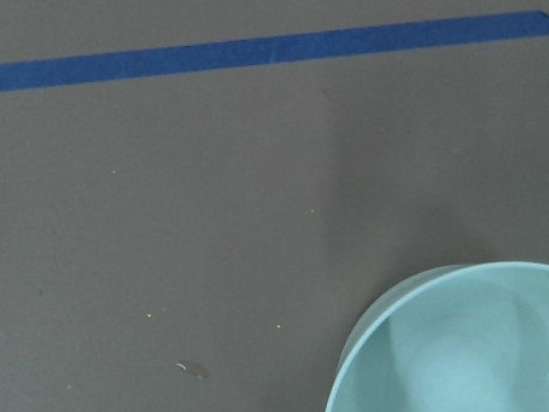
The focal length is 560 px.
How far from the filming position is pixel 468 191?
22.2 centimetres

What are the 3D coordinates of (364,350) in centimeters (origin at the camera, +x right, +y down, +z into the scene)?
(3.6, 5.7, 22.2)

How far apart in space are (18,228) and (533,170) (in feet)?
0.668

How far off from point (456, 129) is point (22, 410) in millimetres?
205

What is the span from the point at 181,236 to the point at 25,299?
65 millimetres

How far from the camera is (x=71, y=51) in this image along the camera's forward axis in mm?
211

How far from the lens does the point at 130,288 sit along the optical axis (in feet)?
0.729

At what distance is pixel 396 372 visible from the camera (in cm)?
22.5

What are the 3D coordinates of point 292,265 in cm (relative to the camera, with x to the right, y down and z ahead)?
(0.7, 2.4, 22.3)

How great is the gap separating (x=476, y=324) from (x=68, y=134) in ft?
0.578

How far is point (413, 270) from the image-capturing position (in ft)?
0.739

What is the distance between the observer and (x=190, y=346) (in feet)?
0.740

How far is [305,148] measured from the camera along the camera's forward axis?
0.218 metres

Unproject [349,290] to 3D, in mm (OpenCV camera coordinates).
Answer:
(30, 34, 225)

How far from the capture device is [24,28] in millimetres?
210

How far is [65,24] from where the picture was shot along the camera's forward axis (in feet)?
0.688

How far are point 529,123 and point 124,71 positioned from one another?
159 millimetres

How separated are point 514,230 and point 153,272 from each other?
0.145 m
